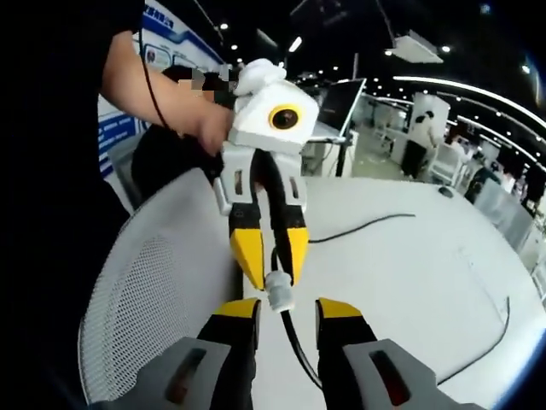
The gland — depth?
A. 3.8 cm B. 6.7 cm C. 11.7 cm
C
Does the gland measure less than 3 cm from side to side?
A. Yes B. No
A
